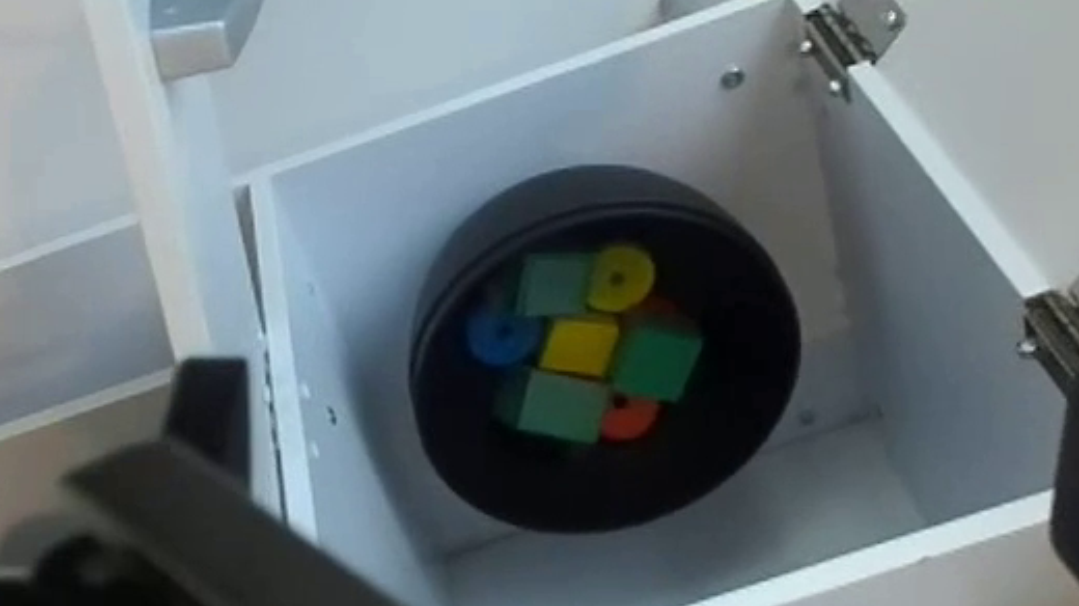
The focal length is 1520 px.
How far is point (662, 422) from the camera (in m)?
0.70
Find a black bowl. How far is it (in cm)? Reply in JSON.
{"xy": [548, 486], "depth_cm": 70.1}
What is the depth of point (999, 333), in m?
0.54
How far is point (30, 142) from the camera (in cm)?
71.8
